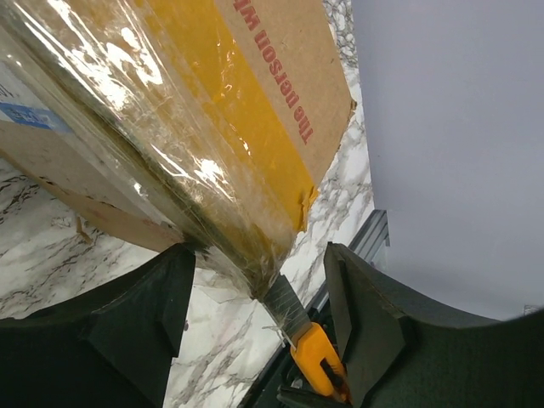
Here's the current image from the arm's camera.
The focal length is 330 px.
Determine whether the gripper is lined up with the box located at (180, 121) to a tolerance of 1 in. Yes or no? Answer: No
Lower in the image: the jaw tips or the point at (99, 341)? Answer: In the image, the point at (99, 341) appears lower than the jaw tips.
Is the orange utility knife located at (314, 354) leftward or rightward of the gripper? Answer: The orange utility knife located at (314, 354) is positioned to the gripper's right.
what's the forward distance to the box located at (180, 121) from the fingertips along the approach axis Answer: Only counting the approach direction, the box located at (180, 121) is forward of the fingertip plane by 0.2 in.
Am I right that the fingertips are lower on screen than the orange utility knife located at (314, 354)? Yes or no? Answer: No.
